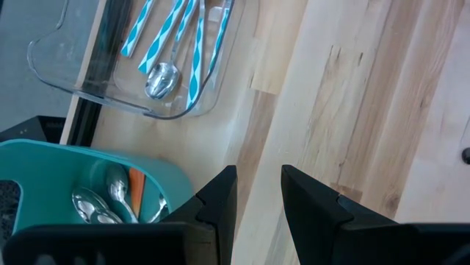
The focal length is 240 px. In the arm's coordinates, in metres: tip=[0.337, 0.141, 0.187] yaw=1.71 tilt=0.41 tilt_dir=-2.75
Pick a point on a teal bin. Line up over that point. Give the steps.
Teal bin: pixel (44, 165)
Where the gripper would land: (262, 158)
Gap right in the image ~ -0.234 m
Gap up in the image ~ -0.007 m
Image right, in the arm's axes = (cos(yaw), sin(yaw)) = (cos(1.71), sin(1.71)) = (-0.139, 0.990)
Image up, in the arm's axes = (-sin(yaw), cos(yaw)) = (-0.990, -0.139)
Move = gap right * image right + gap up * image up = -0.234 * (-0.139, 0.990) + (-0.007) * (-0.990, -0.139) = (0.039, -0.231) m
Target = tip + move = (0.337, 0.141) + (0.039, -0.231) = (0.376, -0.090) m
Length of the move = sqrt(0.039**2 + (-0.231)**2) = 0.234 m
Lined up to begin with (within 0.02 m)? 0.234 >= 0.02, so no
